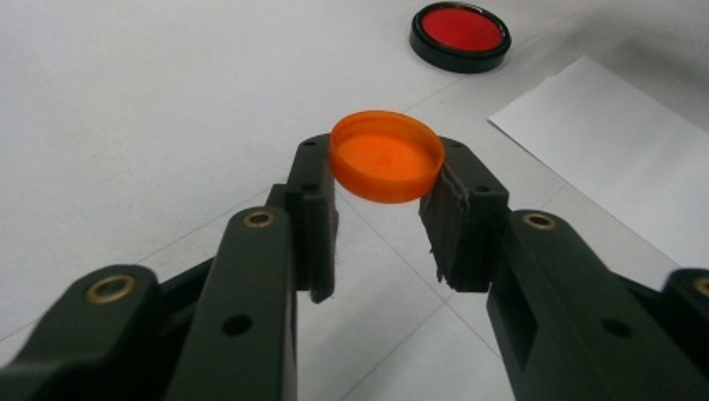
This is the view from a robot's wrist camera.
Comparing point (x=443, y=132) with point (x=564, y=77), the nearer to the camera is point (x=443, y=132).
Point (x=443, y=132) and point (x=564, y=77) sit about 110 millimetres from each other.
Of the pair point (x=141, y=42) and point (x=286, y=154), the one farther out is point (x=141, y=42).
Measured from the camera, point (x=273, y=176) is 180 millimetres away.
